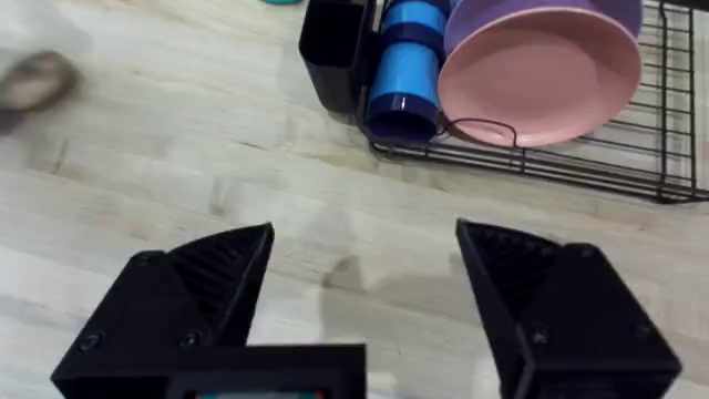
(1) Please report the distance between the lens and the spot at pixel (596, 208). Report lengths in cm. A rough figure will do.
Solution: approx. 46cm
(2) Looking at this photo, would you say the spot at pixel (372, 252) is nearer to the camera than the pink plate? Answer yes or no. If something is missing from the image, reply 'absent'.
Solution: no
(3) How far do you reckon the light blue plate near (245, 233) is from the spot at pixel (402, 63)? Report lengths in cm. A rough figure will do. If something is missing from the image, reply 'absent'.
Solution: absent
